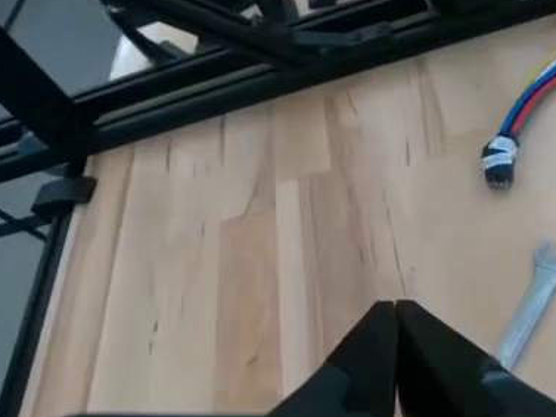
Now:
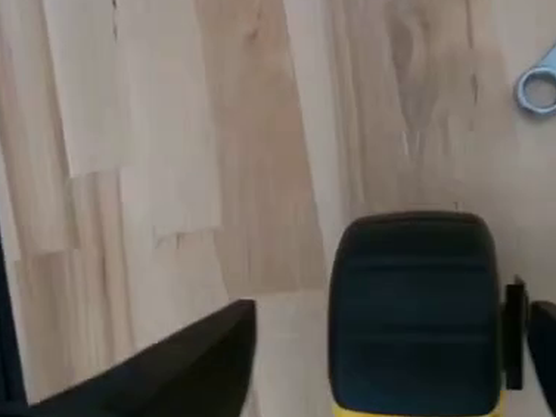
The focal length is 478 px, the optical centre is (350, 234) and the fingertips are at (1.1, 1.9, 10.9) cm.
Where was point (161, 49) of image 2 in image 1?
[182, 363]
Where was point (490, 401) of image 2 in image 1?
out of view
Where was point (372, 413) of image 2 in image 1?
out of view
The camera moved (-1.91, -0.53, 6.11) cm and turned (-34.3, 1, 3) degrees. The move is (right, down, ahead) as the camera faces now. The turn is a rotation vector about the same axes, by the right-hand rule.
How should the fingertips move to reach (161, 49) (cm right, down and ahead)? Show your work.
In image 1: (182, 363)
Lens distortion: small, but there's too little parallax to triangulate reliably
Estimated depth ≈ 23.0 cm
Right of the camera = (x - centre x) × depth / focal length = (161 - 350) × 23.0 / 478 = -9.1 cm
Down from the camera = (y - centre y) × depth / focal length = (49 - 234) × 23.0 / 478 = -8.9 cm
From the fingertips = (right, down, depth) - fingertips = (-9.1, -8.9, 23.0) - (1.1, 1.9, 10.9) = (-10.2, -10.8, 12.1) cm
Between the fingers? no
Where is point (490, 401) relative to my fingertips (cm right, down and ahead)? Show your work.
In image 1: out of view, so can't triangulate
Estimated depth ≈ 12.3 cm
Right of the camera = (x - centre x) × depth / focal length = (490 - 350) × 12.3 / 478 = 3.6 cm
Down from the camera = (y - centre y) × depth / focal length = (401 - 234) × 12.3 / 478 = 4.3 cm
From the fingertips = (right, down, depth) - fingertips = (3.6, 4.3, 12.3) - (1.1, 1.9, 10.9) = (2.5, 2.4, 1.4) cm
Between the fingers? no
